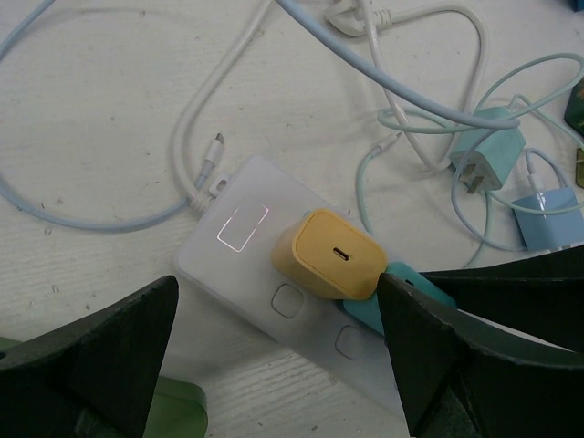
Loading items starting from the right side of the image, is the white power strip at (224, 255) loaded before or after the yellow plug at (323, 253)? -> after
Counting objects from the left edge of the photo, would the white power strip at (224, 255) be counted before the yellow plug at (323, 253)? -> yes
